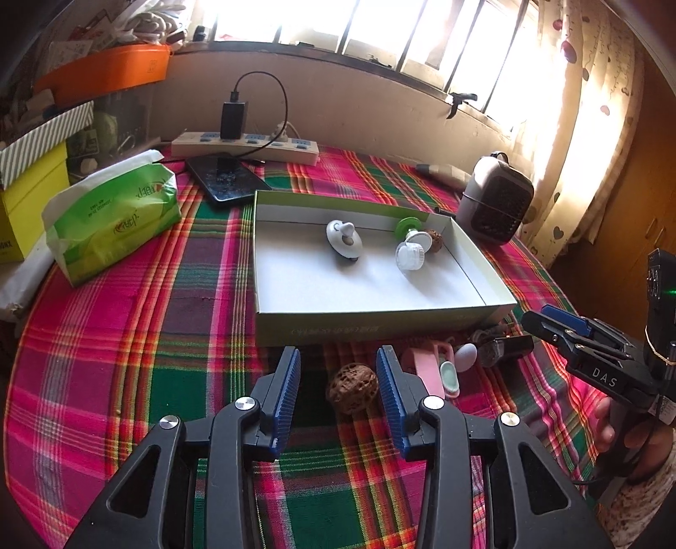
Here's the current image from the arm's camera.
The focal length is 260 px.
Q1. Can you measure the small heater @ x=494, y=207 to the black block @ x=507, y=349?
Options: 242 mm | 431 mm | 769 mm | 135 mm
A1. 242 mm

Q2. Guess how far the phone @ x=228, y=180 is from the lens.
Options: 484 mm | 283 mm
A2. 283 mm

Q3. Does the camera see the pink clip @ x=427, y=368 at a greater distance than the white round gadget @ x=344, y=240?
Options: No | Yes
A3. No

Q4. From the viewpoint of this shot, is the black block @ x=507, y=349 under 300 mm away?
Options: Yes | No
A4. Yes

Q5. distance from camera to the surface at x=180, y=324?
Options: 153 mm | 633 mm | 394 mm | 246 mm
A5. 153 mm

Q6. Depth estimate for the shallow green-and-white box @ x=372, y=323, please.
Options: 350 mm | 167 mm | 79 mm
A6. 167 mm

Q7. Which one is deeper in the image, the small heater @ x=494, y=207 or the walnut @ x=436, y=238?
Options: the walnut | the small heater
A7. the small heater

